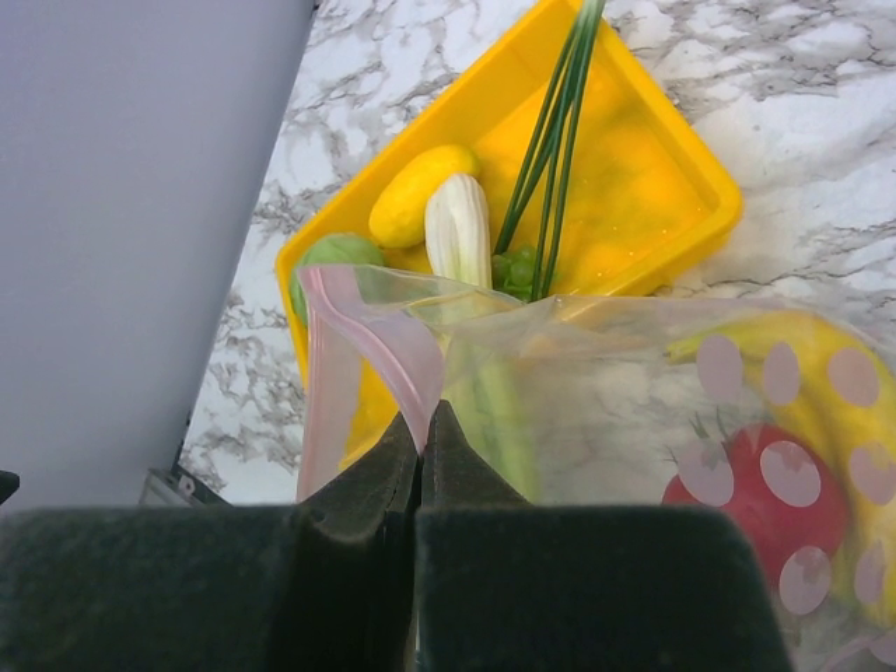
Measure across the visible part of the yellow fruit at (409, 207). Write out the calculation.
True size ≈ 11.2 cm
Endpoints: (379, 244), (460, 146)
Apparent size = √((460 − 379)² + (244 − 146)²) = 127 px
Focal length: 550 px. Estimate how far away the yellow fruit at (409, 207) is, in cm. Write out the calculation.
Distance = focal length × true size / apparent size = 550 × 11.2 / 127 = 48.5 cm
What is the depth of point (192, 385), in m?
0.769
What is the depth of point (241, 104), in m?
0.742
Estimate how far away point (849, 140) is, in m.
0.340
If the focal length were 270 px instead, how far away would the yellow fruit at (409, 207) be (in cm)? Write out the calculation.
Distance = focal length × true size / apparent size = 270 × 11.2 / 127 = 23.8 cm
